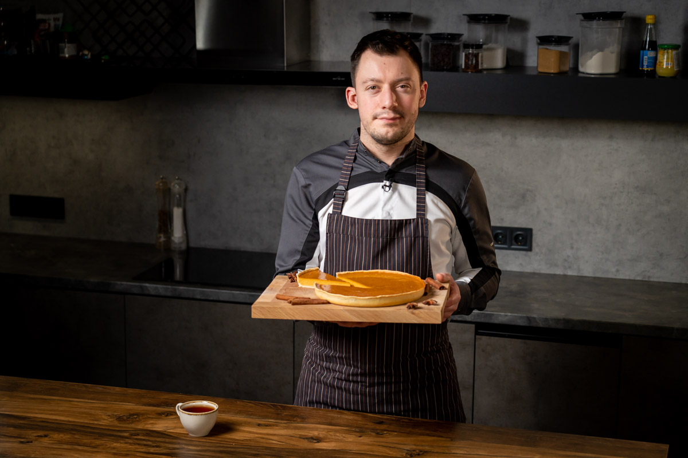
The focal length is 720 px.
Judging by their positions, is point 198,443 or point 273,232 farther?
point 273,232

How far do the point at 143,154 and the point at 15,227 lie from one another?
2.74ft

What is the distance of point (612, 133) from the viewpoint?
293 cm

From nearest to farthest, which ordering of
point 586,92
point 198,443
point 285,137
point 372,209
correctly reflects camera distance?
1. point 198,443
2. point 372,209
3. point 586,92
4. point 285,137

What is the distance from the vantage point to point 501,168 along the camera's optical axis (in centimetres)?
305

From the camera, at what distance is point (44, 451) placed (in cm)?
147

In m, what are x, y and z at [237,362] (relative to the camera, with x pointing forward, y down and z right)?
(2.94, 0.55, -0.44)

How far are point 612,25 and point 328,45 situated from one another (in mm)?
1152

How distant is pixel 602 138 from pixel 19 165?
2.75 meters

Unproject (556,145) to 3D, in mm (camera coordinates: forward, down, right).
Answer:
(2980, -349, 884)

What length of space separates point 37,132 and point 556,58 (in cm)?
245

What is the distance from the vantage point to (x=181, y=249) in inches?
134

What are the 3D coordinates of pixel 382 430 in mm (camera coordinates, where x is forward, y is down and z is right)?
(1569, 440, 85)

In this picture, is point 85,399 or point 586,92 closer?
point 85,399

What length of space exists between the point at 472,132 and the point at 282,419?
5.90 feet

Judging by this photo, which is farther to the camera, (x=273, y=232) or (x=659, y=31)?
(x=273, y=232)

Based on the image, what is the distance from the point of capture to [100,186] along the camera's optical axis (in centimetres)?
351

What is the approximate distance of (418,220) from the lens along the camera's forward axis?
71.1 inches

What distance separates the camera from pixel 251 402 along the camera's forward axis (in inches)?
67.5

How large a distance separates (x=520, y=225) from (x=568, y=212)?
205 millimetres

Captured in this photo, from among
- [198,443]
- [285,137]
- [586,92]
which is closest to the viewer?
[198,443]

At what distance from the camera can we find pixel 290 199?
76.4 inches

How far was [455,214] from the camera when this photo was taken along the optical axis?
1.86 m
